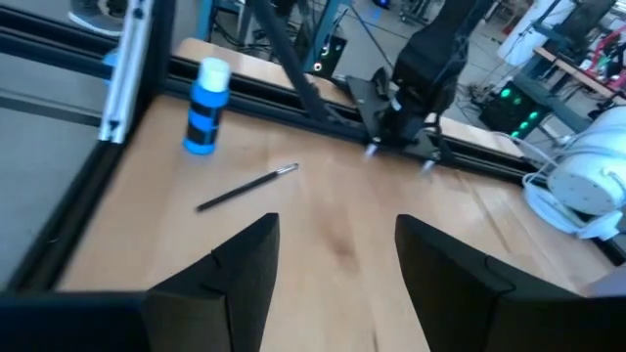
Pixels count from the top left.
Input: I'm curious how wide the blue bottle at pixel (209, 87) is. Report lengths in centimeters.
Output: Looks like 3.0 centimeters.
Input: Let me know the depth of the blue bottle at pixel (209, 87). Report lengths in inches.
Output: Somewhere near 11.6 inches.
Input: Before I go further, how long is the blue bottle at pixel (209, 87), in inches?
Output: I'd guess 4.0 inches.
